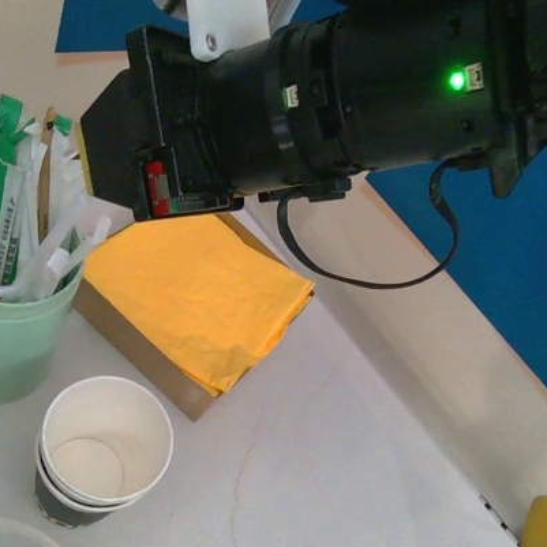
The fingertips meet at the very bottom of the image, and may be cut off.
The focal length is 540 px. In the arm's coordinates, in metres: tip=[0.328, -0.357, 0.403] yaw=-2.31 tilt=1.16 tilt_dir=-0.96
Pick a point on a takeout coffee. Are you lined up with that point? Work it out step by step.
Takeout coffee: pixel (102, 452)
Going straight down, the gripper lands: below the picture
Offset right in the picture ≈ 0.027 m
Offset up in the picture ≈ 0.156 m
Picture right, in the arm's axes = (cos(yaw), sin(yaw)) = (cos(-2.31), sin(-2.31)) = (-0.674, -0.739)
Picture up, in the arm's axes = (-sin(yaw), cos(yaw)) = (0.739, -0.674)
Move = offset right × picture right + offset up × picture up = 0.027 × (-0.674, -0.739) + 0.156 × (0.739, -0.674) = (0.097, -0.125) m
Target = tip + move = (0.328, -0.357) + (0.097, -0.125) = (0.425, -0.482) m
Distance to move = √(0.097² + (-0.125)²) = 0.158 m
Lined up (within 0.02 m)? 0.158 ≥ 0.02, so no
